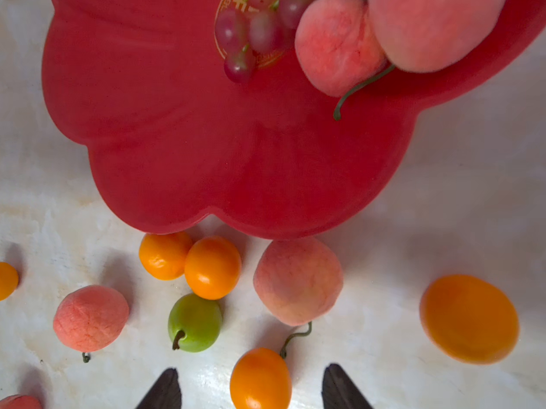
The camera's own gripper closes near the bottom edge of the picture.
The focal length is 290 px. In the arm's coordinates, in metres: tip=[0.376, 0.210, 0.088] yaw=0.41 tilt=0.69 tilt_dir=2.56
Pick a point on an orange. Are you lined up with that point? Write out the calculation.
Orange: at (261, 385)
Going straight down, the gripper lands at: (302, 325)
Offset right in the image ~ -0.016 m
Offset up in the image ~ -0.024 m
Image right, in the arm's axes = (cos(yaw), sin(yaw)) = (cos(0.41), sin(0.41)) = (0.917, 0.399)
Image up, in the arm's axes = (-sin(yaw), cos(yaw)) = (-0.399, 0.917)
Move = offset right * image right + offset up * image up = -0.016 * (0.917, 0.399) + (-0.024) * (-0.399, 0.917) = (-0.005, -0.028) m
New position = tip + move = (0.376, 0.210) + (-0.005, -0.028) = (0.371, 0.182) m
Distance to move = sqrt((-0.005)**2 + (-0.028)**2) = 0.028 m
Lined up (within 0.02 m)? 0.028 >= 0.02, so no
